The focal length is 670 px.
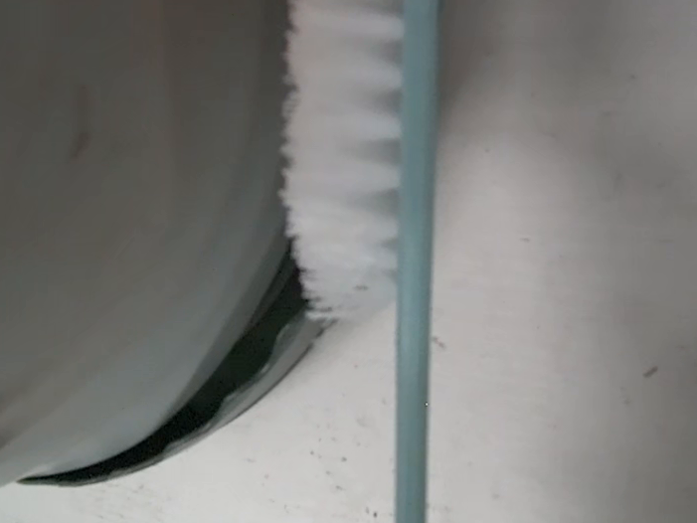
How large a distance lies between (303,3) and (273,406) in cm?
10.3

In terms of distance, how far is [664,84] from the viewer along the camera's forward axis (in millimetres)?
125

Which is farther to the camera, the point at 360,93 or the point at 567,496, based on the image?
the point at 567,496

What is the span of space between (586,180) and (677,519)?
0.206 ft

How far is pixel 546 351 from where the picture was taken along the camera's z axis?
13.2cm

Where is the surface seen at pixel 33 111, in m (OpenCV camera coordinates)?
(-0.034, -0.014, 0.077)

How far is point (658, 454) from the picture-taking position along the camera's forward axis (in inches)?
4.73

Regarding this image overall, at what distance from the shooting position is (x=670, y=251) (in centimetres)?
12.2

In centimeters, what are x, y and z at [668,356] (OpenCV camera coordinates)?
(6.0, 1.7, 12.1)

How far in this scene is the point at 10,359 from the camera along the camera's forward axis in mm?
89

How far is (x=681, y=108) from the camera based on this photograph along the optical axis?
0.123 meters

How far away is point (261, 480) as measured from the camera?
16.5cm

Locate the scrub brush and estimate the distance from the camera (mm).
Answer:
(352, 61), 83 mm

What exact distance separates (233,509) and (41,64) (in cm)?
12.2

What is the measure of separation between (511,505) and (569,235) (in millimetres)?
53

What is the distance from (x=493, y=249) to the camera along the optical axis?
0.139 m

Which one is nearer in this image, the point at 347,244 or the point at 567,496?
the point at 347,244
